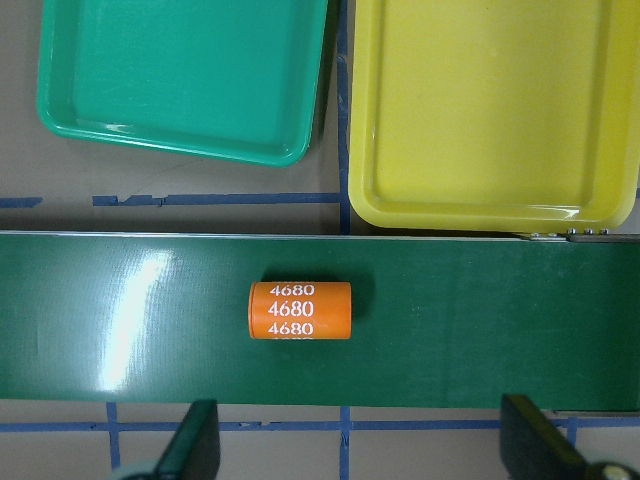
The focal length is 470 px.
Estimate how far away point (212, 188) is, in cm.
45.7
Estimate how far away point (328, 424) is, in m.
0.484
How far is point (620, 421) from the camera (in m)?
0.480
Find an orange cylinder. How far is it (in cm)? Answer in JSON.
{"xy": [287, 310], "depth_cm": 36.5}
